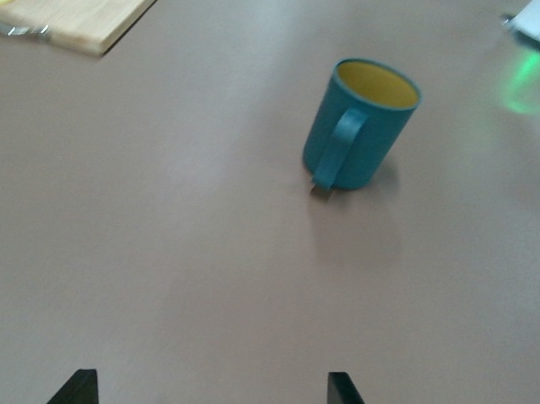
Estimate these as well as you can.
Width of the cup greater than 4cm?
yes

